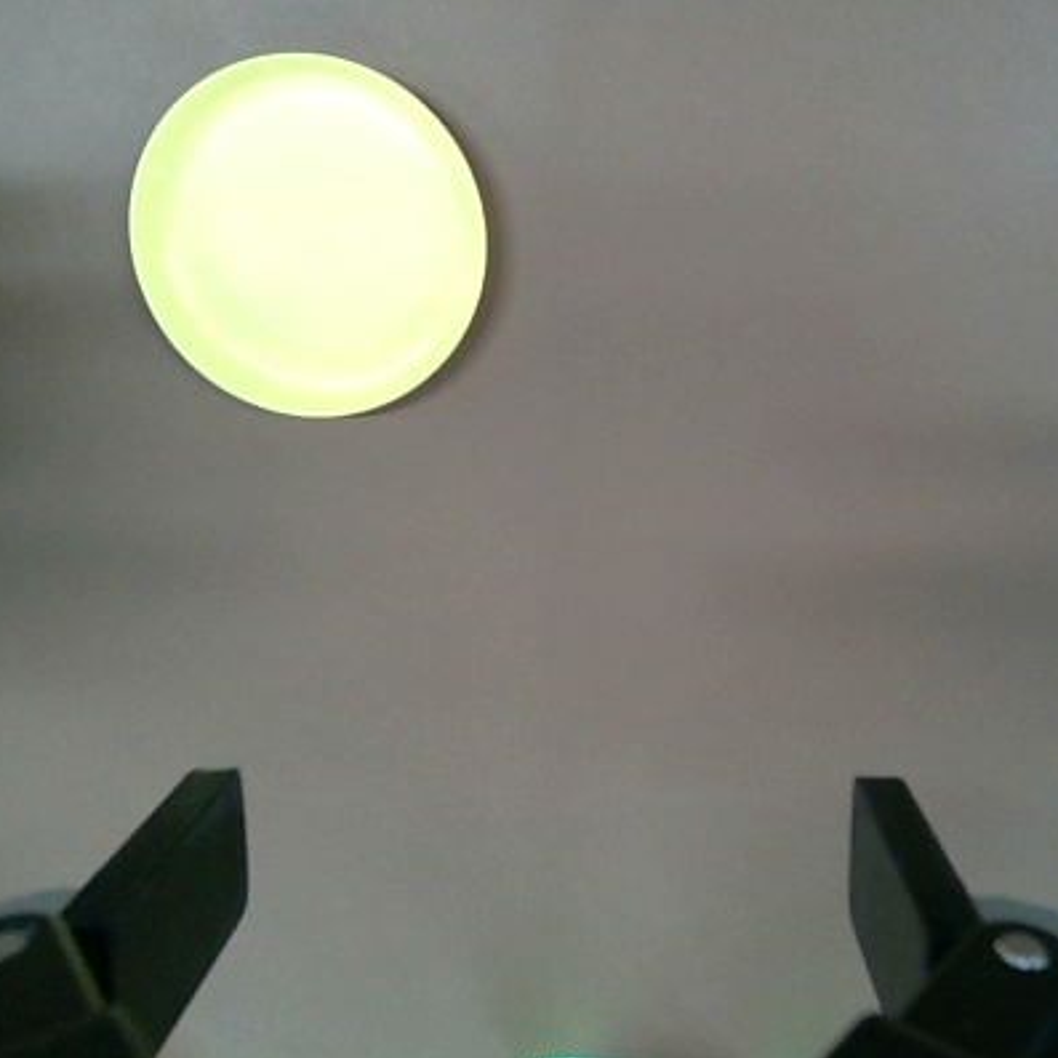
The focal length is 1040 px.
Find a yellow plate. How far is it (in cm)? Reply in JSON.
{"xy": [305, 198], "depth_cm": 53.5}
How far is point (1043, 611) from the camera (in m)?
0.58
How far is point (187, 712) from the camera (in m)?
0.61
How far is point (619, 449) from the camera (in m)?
0.57
